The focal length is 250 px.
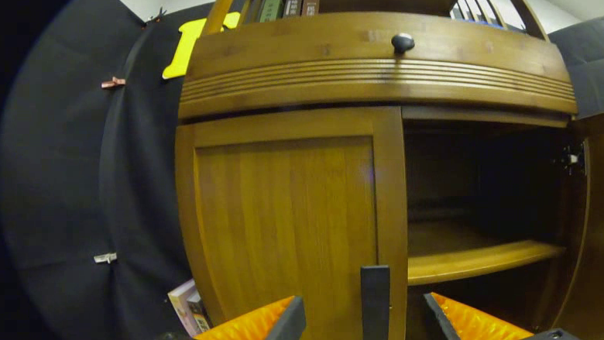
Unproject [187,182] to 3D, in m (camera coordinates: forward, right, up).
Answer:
(0.281, -0.143, -0.015)

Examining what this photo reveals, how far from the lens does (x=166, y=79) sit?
2.427ft

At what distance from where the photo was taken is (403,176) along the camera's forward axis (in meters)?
0.228

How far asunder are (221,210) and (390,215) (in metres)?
0.188

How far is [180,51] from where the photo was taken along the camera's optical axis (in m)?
0.750

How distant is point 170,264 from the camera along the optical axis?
709 millimetres

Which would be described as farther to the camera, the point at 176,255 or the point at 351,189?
the point at 176,255

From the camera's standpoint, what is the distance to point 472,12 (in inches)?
16.25

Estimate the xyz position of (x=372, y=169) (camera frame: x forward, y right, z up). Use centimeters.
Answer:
(23.7, 7.0, 0.1)

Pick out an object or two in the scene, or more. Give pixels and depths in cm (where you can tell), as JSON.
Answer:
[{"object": "wooden shelf", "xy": [479, 256]}, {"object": "brown wooden shoe cabinet", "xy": [375, 65], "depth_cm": 23.5}]

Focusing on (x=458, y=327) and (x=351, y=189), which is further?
(x=351, y=189)

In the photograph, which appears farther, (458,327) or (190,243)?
(190,243)

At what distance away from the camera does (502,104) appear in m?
0.203

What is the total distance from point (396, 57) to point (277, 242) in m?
0.263

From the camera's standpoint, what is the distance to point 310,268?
25.3 centimetres

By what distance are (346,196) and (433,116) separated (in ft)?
0.443

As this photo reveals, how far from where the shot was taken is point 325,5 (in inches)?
25.11

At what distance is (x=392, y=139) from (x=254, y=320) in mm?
211
